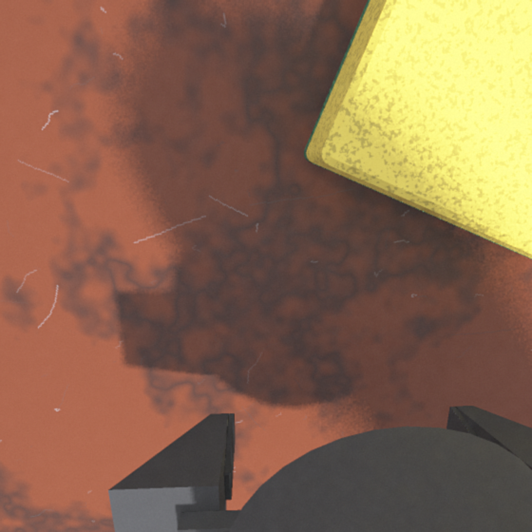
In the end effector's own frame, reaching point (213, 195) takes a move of 1.9 inches left, 3.3 inches up and 1.1 inches forward.
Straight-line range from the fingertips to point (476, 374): 2.9 inches.
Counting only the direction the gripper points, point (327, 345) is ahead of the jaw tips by 1.1 inches.
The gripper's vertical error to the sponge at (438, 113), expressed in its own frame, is 4.3 inches up.
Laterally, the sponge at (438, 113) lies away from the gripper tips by 0.7 inches right.
